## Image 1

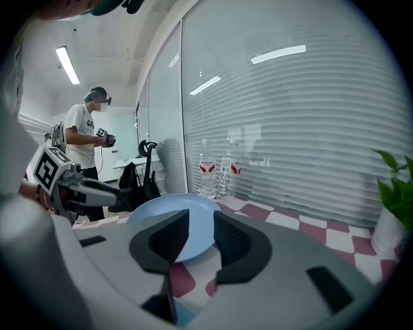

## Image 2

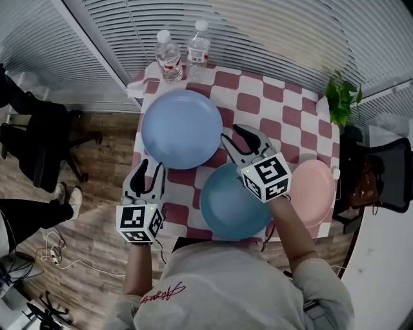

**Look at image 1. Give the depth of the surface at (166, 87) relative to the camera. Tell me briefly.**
28.1 inches or so.

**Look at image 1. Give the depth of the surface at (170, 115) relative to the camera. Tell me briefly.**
About 28.4 inches.

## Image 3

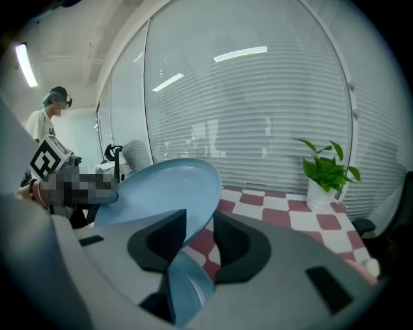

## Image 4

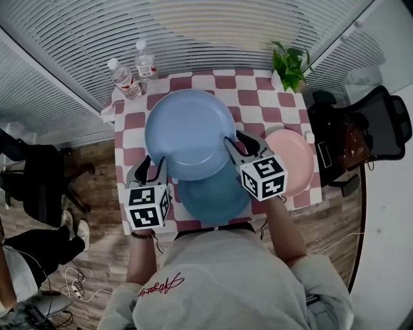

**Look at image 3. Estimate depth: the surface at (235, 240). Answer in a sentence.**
It's roughly 2.7 inches from the lens.

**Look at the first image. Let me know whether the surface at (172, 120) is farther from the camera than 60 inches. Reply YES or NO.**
NO

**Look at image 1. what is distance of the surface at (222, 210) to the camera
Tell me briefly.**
Approximately 11.4 inches.

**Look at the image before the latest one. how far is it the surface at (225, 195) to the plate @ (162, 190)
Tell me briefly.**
approx 10.4 inches

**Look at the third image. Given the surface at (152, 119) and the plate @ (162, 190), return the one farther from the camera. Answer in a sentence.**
The surface at (152, 119) is farther.

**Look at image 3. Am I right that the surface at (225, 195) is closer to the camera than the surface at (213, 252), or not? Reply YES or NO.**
NO

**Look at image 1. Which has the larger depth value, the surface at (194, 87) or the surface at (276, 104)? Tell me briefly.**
The surface at (194, 87), I'd say.

